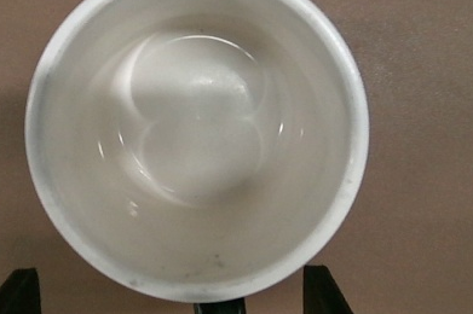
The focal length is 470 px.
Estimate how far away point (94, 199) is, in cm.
15.5
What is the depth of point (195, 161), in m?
0.21
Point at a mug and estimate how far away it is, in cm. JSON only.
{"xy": [197, 114], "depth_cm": 21.0}
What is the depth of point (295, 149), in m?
0.19
